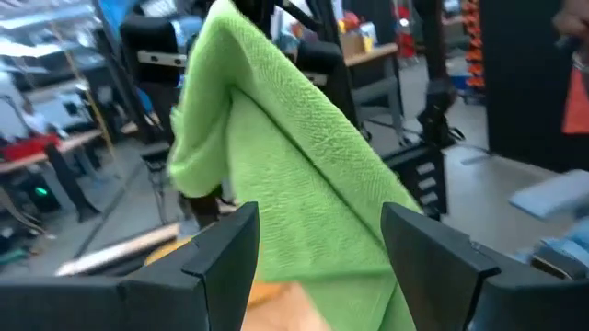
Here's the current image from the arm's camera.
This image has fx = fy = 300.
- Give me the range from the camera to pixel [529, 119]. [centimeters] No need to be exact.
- Approximately 196cm.
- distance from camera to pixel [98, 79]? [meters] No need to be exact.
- 4.47m, roughly.
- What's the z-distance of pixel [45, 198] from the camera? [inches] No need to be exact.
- 151in from the camera.
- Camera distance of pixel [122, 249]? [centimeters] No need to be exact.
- Maybe 70cm.
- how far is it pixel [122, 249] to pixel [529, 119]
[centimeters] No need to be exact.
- ~238cm
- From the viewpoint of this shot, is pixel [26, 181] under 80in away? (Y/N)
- N.
